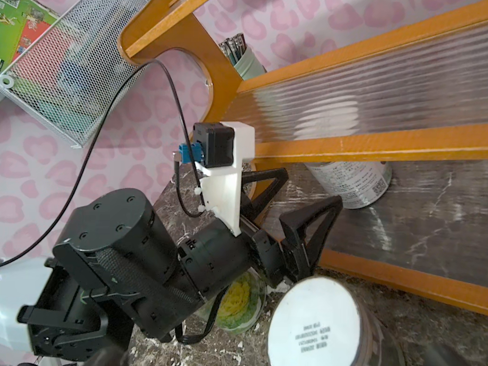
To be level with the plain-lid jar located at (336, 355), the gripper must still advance 90 mm.
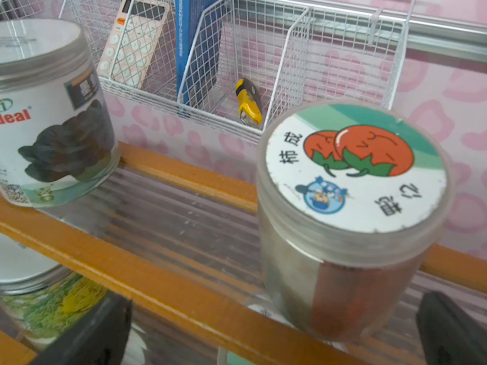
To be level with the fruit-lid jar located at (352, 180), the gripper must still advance 40 mm.
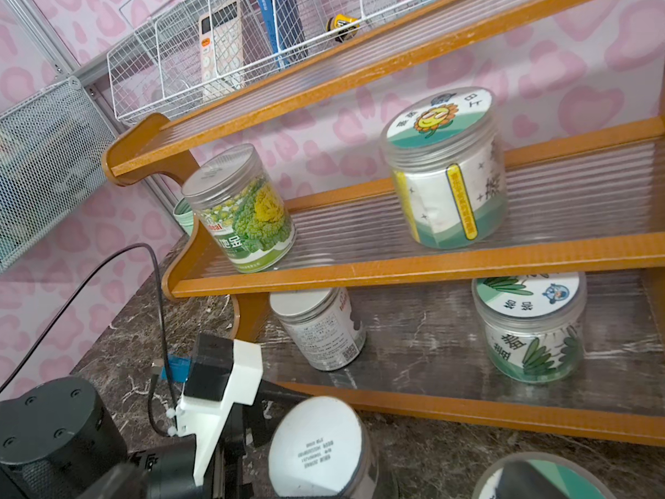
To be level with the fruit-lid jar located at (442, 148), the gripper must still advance 197 mm.
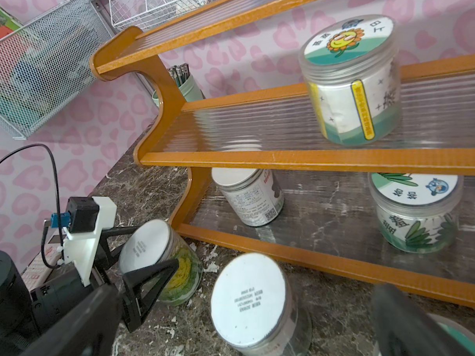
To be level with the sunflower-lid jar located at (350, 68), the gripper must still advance 160 mm.
